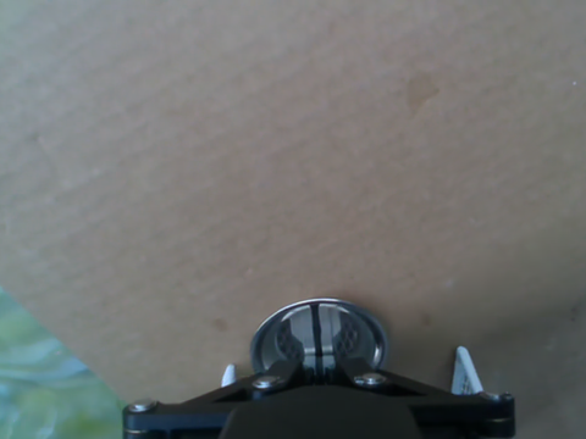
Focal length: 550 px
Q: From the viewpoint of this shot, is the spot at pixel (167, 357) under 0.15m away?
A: No
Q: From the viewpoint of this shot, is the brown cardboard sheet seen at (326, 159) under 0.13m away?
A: No
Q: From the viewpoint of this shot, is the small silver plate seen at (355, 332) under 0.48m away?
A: Yes
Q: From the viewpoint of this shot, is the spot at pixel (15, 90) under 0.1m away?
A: No
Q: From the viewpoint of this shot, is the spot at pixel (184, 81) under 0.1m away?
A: No
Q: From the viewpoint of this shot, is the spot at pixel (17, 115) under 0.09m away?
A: No
